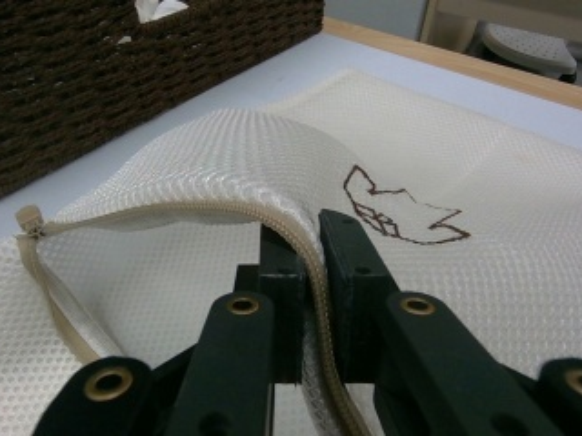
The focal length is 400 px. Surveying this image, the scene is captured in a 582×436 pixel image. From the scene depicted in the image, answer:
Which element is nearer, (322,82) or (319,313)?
(319,313)

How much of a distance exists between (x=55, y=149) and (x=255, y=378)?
269 mm

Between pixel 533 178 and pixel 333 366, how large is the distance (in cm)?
24.1

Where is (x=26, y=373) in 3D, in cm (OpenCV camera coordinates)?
(-11.2, 6.6, 16.1)

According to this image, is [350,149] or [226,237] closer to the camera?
[226,237]

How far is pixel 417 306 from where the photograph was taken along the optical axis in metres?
0.07

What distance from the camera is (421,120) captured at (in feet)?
1.01

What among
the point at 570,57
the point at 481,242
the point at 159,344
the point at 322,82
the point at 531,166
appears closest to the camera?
the point at 159,344

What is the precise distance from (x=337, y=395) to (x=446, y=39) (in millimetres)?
1689

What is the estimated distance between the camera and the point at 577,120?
1.023 ft

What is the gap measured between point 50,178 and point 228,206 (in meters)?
0.23

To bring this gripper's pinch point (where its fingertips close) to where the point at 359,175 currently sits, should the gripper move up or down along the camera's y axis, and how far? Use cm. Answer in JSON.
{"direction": "up", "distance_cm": 3.5}

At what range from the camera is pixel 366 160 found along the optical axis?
0.905 ft

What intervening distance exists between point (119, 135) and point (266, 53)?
0.17 m

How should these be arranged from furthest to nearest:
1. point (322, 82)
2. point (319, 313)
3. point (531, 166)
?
point (322, 82) → point (531, 166) → point (319, 313)

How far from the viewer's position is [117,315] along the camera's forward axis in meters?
0.19

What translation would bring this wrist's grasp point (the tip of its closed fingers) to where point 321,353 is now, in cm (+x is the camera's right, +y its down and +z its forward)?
(0.2, 2.3, -2.8)

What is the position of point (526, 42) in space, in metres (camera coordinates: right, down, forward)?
(0.922, -0.689, 1.580)

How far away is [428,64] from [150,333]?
1.181 ft

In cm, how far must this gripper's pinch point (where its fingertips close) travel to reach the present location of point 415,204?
15.1

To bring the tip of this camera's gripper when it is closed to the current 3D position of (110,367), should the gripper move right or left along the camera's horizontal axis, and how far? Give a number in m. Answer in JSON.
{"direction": "left", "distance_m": 0.030}

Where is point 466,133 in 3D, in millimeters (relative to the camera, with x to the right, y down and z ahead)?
(130, -63, 298)

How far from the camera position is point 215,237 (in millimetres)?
224

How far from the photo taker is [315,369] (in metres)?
0.09

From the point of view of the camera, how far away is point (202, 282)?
0.21 m

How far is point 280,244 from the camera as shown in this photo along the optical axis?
0.09 meters

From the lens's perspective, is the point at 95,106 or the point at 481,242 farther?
the point at 95,106
